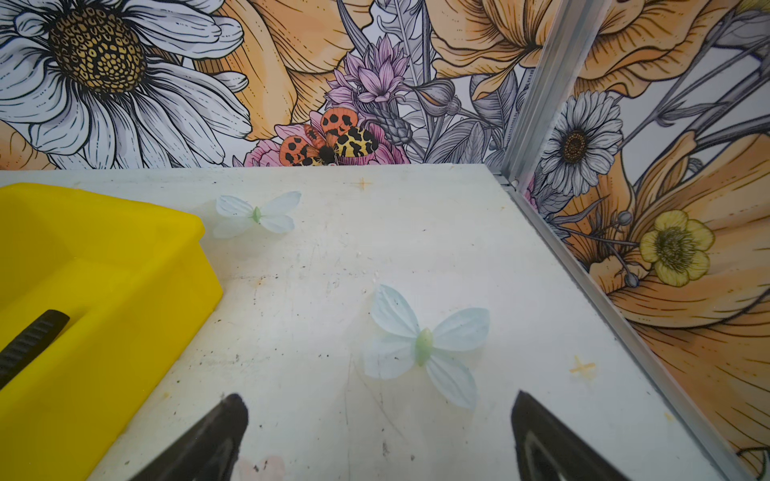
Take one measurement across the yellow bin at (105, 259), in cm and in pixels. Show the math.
Actual size ≈ 16.3 cm
Edge pixels: (111, 197), (111, 444)
Size in the image = 444 - 197 = 247 px
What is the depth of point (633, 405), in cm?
19.4
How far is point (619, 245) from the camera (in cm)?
30.6
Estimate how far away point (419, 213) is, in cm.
34.2
